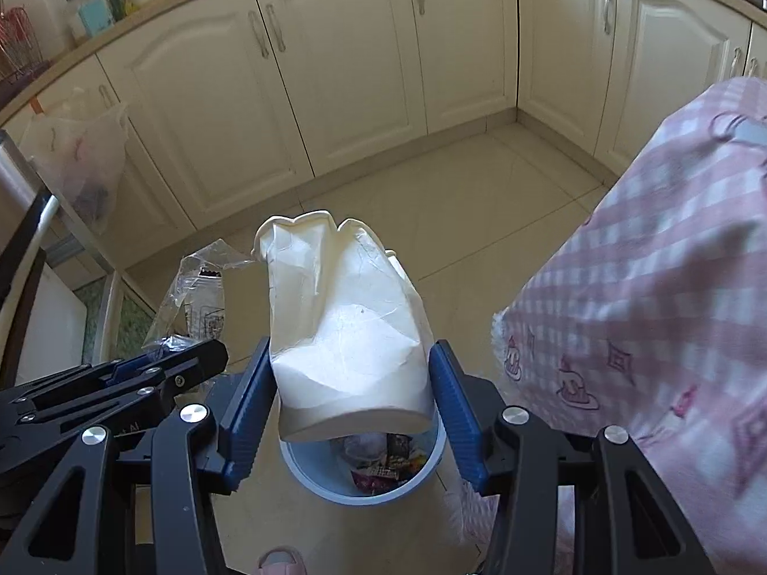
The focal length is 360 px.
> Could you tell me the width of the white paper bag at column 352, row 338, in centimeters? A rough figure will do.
5 centimeters.
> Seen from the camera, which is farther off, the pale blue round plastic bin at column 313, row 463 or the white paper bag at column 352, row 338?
The pale blue round plastic bin.
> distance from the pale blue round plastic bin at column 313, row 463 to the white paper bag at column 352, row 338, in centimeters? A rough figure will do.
51 centimeters.
